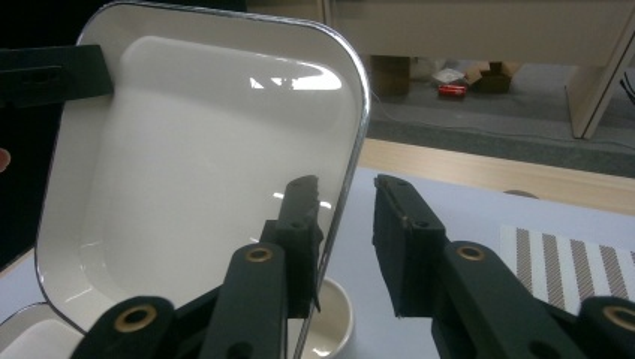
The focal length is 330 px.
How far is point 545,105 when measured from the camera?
1693 millimetres

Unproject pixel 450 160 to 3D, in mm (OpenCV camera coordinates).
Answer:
(180, -27, 442)

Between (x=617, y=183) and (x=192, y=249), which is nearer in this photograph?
(x=192, y=249)

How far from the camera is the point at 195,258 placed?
17.3 cm

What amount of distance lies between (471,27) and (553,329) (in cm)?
157.7

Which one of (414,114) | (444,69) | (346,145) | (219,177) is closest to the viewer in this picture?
(346,145)

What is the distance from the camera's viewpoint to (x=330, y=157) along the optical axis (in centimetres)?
14.1

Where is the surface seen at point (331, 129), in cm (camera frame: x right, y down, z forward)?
(0.6, -2.2, 14.4)

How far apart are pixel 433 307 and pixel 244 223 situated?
11.1cm

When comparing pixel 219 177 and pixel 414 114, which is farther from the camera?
pixel 414 114

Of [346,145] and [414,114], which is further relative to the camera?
[414,114]

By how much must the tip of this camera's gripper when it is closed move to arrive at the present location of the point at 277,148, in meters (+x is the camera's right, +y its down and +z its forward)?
(-0.028, -0.022, 0.050)

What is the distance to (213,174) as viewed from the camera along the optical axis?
0.17 m

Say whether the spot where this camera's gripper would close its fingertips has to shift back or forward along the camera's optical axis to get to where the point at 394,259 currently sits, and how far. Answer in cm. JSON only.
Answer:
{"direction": "back", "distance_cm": 3.0}

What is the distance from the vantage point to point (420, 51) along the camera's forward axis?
1509mm

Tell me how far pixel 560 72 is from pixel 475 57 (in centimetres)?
93.3

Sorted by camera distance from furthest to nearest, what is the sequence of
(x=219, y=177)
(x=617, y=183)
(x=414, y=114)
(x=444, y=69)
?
(x=444, y=69) > (x=414, y=114) > (x=617, y=183) > (x=219, y=177)

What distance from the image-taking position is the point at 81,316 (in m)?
0.17

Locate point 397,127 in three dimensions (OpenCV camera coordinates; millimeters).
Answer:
(420, -275, 1707)

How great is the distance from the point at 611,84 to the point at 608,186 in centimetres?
128.7

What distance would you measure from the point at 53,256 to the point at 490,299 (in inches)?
8.38

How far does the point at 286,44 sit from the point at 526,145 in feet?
5.35

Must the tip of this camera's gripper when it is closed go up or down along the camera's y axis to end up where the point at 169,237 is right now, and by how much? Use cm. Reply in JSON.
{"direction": "down", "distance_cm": 2.4}

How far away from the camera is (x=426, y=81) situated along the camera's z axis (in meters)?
2.06

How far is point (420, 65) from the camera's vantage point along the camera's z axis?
2.07 m

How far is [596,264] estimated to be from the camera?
285mm

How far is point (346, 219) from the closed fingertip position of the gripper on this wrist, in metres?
0.26
